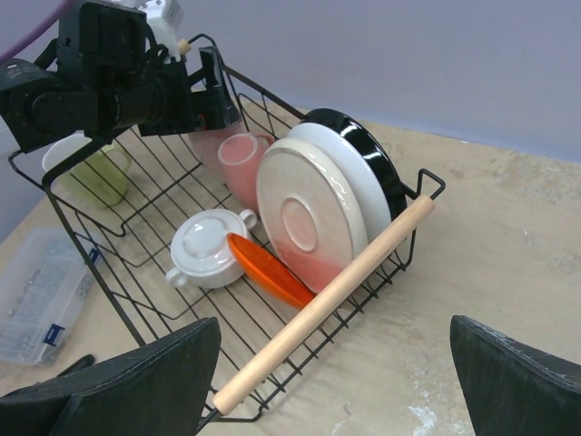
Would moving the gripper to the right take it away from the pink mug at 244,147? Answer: Yes.
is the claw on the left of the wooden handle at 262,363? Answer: No.
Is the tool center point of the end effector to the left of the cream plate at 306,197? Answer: No.
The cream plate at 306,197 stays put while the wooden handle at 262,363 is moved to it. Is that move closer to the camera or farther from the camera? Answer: Farther.
